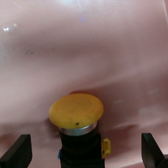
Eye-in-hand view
i need the depth for the button near (77,135)
Use centimeters. Leave out the unit.
13.5
For alignment with the button near (77,135), how much vertical motion in the tool frame does the gripper need, in centimeters? Leave out the unit. Positive means down.
-1.6
Sideways adjustment for the button near (77,135), in centimeters? Leave out the unit. Use signs: + is right.
-0.5
